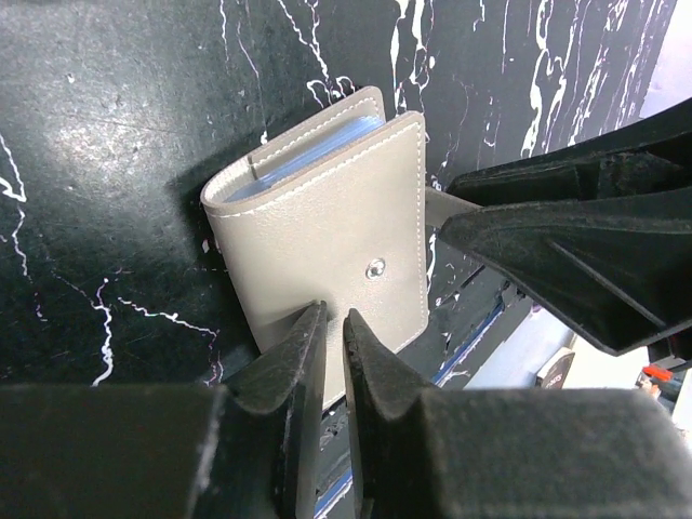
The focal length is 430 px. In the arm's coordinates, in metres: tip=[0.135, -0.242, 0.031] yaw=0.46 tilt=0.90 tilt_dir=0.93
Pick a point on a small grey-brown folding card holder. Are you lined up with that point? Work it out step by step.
Small grey-brown folding card holder: at (316, 215)
Spot straight below the gripper: (332, 316)
Gap right in the image ≈ -0.010 m
Gap up in the image ≈ 0.042 m
Image right, in the arm's axes = (cos(yaw), sin(yaw)) = (cos(0.46), sin(0.46)) = (0.896, 0.444)
Image up, in the arm's axes = (-sin(yaw), cos(yaw)) = (-0.444, 0.896)
Move = gap right × image right + gap up × image up = -0.010 × (0.896, 0.444) + 0.042 × (-0.444, 0.896) = (-0.028, 0.033) m
Goal = tip + move = (0.135, -0.242) + (-0.028, 0.033) = (0.107, -0.209) m
Length of the move = √((-0.028)² + 0.033²) = 0.043 m
Lined up (within 0.02 m)? 0.043 ≥ 0.02, so no
